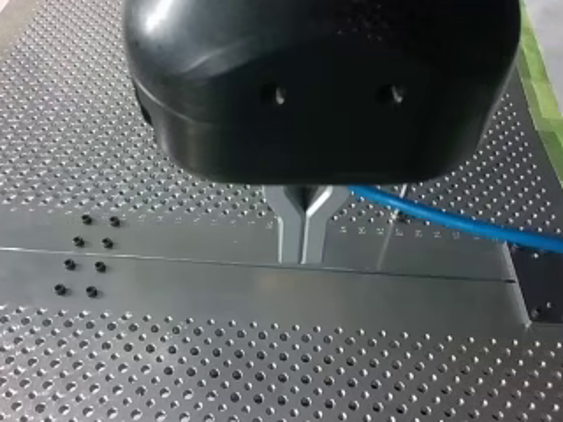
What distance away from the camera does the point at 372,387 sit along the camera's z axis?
1.512 ft

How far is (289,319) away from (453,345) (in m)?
0.15

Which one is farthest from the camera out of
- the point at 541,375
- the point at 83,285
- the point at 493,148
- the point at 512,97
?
the point at 512,97

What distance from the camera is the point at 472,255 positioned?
1.850 ft

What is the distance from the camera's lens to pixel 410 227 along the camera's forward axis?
58.5 centimetres

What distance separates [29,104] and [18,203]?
179 mm

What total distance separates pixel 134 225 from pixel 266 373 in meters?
0.22

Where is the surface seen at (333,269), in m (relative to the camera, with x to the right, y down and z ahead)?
(0.053, 0.060, 0.543)

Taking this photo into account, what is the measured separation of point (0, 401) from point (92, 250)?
16.6cm

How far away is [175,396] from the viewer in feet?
1.46

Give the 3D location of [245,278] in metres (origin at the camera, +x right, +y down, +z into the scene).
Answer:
(-0.036, 0.068, 0.530)

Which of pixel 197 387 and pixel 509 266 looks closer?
pixel 197 387

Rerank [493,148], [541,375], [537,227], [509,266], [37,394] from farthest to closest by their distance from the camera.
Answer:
[493,148], [537,227], [509,266], [541,375], [37,394]

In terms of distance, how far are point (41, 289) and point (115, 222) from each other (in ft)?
0.34

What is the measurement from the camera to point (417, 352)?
0.49 m

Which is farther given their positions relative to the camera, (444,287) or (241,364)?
(444,287)

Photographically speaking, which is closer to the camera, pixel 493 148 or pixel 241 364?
pixel 241 364

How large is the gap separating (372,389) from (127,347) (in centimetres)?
22.0

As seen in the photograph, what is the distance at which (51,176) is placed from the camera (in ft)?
2.01

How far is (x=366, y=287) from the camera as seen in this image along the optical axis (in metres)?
0.53

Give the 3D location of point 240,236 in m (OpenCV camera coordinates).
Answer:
(-0.044, 0.027, 0.566)

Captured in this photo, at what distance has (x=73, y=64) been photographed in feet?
2.50

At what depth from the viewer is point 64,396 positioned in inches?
17.34
